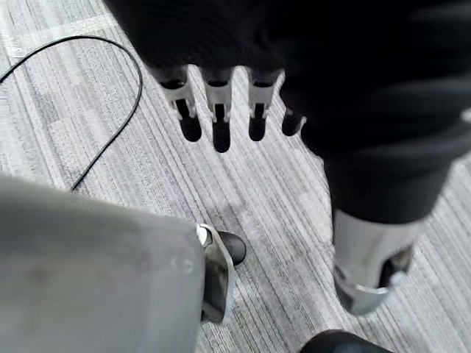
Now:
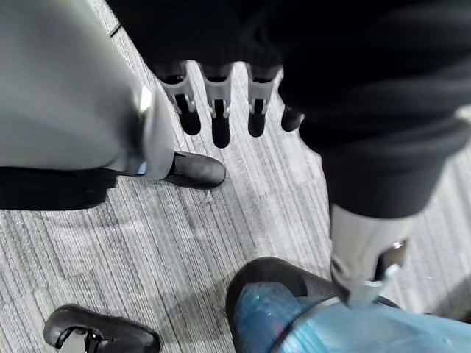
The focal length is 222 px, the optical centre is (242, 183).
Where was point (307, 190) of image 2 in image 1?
hidden
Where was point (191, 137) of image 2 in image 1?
[205, 209]
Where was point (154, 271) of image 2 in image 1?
out of view
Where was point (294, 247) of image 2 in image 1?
[335, 316]
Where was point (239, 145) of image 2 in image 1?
[255, 209]
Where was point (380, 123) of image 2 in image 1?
on the gripper
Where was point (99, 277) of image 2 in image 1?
out of view
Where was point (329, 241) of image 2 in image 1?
hidden
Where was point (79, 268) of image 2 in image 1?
out of view
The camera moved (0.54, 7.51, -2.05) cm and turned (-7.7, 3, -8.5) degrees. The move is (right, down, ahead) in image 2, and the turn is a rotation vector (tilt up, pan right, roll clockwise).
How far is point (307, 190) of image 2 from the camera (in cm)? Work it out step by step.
In image 1: hidden, so can't triangulate
Depth by eye ≈ 50.5 cm
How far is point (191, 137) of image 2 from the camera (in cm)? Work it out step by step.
In image 1: (205, 209)
Lens distortion: small
With the camera's turn undone = (205, 209) rotated by (7.7, -3, 8.5) degrees = (192, 173)
Parallax in y = 173 - 137 = 36 px
Pixels from centre = 173 - 183 = -10 px
Depth = (focal length · move down - pixels from centre · move ahead) / parallax = (222 · 7.51 - (-10) · (-2.05)) / 36 = (1667.22 - 20.5) / 36 = 1646.72 / 36 = 45.7 cm
